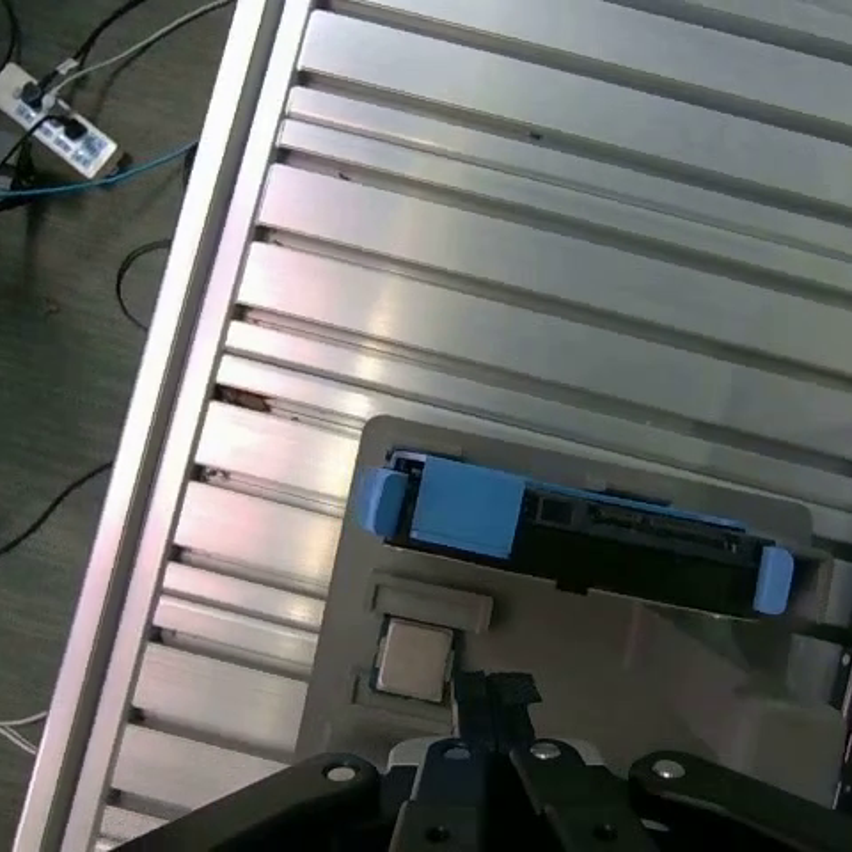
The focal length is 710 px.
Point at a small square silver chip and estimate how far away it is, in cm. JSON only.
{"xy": [414, 659], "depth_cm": 31.8}
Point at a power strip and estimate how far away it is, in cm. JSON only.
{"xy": [48, 107], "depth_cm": 116.4}
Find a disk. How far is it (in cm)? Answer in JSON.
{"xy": [590, 529], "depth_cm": 18.4}
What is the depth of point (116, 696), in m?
0.33
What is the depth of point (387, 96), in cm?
35.0
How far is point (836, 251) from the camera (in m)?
0.34
